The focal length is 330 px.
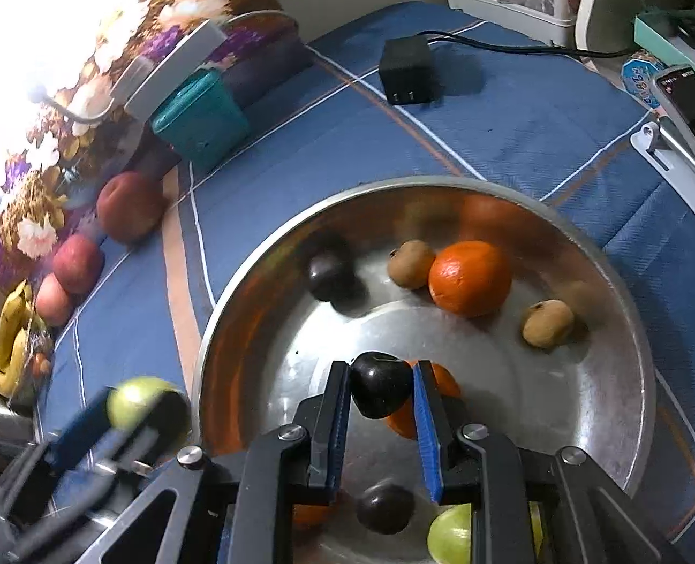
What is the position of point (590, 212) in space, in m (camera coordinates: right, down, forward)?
(0.144, -0.043, 0.154)

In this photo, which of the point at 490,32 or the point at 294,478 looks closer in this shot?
the point at 294,478

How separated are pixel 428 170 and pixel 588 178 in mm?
109

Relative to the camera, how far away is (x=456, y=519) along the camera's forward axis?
0.103m

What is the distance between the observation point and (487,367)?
5.80 inches

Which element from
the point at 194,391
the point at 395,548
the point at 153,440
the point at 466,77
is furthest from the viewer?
the point at 466,77

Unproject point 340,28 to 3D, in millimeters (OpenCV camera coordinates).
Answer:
(-18, -354, 360)

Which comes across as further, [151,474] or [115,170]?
[115,170]

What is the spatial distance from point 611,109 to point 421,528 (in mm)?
321

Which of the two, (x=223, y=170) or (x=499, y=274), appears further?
(x=223, y=170)

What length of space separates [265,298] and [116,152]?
0.303m

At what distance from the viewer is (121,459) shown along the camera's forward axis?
0.076m

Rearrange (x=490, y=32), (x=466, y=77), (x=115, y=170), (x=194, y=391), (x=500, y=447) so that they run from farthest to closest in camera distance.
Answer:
(x=115, y=170)
(x=490, y=32)
(x=466, y=77)
(x=194, y=391)
(x=500, y=447)

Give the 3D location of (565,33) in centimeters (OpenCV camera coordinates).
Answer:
(24.1, -29.2, 23.3)

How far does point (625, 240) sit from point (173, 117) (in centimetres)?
35.7

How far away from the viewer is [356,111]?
25.8 cm

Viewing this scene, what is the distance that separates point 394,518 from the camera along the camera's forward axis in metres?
0.120

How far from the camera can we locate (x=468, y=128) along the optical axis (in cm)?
20.8

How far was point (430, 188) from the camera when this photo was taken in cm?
16.2

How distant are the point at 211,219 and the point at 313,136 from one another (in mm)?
113

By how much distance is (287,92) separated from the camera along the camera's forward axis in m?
0.316

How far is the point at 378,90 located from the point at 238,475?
298mm

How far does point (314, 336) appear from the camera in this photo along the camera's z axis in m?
0.188
